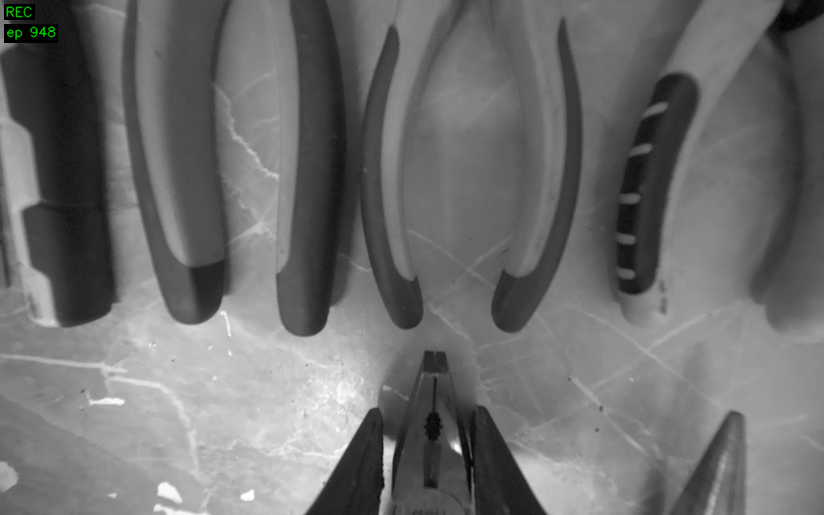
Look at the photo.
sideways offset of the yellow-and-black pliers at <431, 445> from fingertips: right 2 mm
